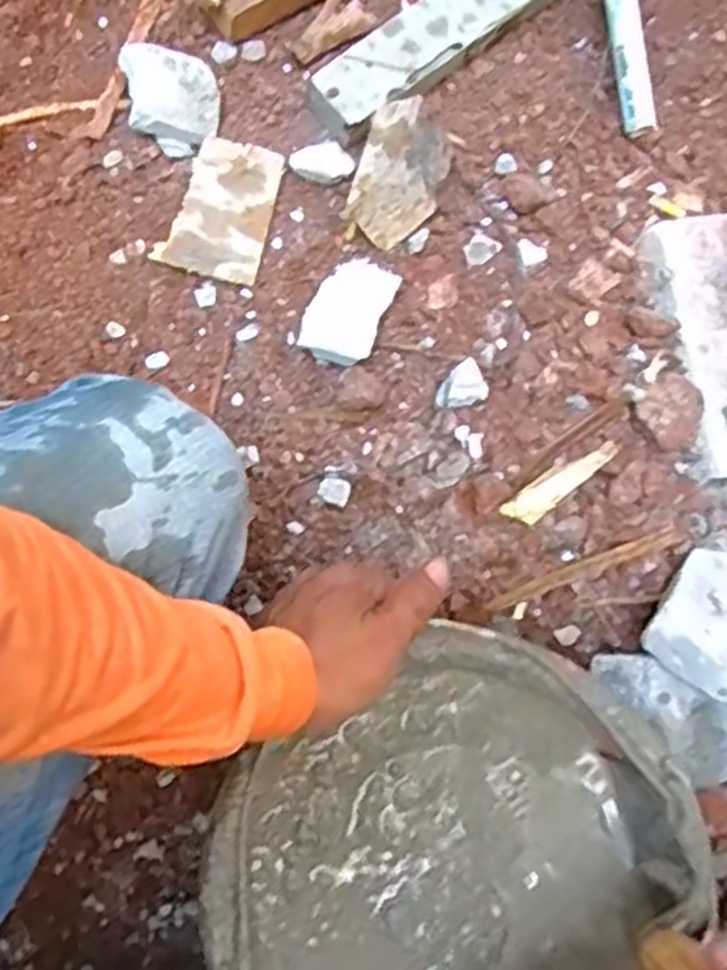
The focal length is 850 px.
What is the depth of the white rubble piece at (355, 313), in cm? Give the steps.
Opposite edges: (368, 260), (323, 362)
Actual size ≈ 8.4 cm
Size in the image = sqrt((368 - 323)^2 + (362 - 260)^2) = 111 px
Depth = focal length * actual size / size in the image = 850 * 8.4 / 111 = 64.3 cm
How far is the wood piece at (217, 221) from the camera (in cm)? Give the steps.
Opposite edges: (239, 143), (200, 276)
Actual size ≈ 11.0 cm
Size in the image = sqrt((239 - 200)^2 + (276 - 143)^2) = 139 px
Depth = focal length * actual size / size in the image = 850 * 11.0 / 139 = 67.3 cm
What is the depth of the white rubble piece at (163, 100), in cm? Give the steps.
Opposite edges: (169, 48), (170, 158)
Actual size ≈ 9.0 cm
Size in the image = sqrt((170 - 169)^2 + (158 - 48)^2) = 110 px
Depth = focal length * actual size / size in the image = 850 * 9.0 / 110 = 69.5 cm
